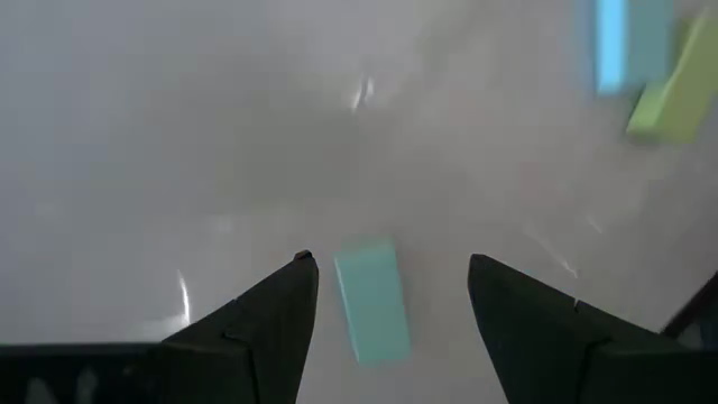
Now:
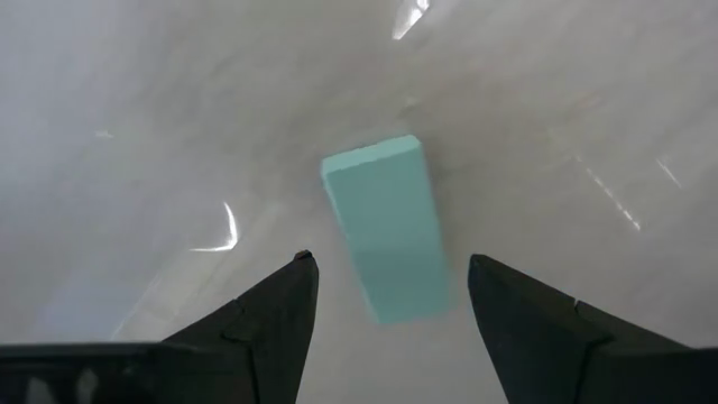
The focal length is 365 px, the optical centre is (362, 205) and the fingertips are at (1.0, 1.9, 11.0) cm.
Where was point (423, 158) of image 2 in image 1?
[394, 255]
